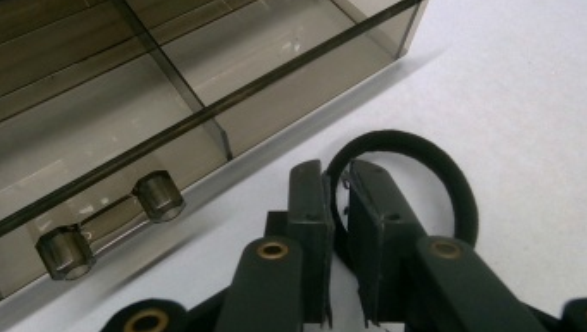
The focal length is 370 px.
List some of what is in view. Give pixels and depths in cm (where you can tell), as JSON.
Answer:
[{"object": "black rubber ring", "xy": [451, 190]}, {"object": "bar handle", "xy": [107, 222], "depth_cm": 9.4}]

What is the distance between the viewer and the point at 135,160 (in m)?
0.087

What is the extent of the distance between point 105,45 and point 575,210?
17.3 centimetres

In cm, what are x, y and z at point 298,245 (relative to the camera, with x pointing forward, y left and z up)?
(6.9, -0.1, -1.5)

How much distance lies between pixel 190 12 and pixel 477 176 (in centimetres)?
12.4

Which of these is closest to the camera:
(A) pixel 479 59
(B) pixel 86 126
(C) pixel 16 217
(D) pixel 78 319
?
(C) pixel 16 217

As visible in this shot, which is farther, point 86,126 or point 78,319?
point 86,126

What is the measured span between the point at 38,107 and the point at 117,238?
0.068m

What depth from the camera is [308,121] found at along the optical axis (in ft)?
0.432

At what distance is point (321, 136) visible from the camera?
0.423ft

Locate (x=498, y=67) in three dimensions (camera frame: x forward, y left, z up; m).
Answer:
(0.146, -0.081, 0.039)

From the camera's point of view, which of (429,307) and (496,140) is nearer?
(429,307)

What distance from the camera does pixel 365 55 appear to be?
122mm

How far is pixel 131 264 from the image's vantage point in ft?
0.355

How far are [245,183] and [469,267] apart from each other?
7.6cm

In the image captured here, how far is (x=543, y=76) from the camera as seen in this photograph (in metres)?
0.145

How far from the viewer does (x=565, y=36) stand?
15.5cm

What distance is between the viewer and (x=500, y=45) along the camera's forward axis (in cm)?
15.2
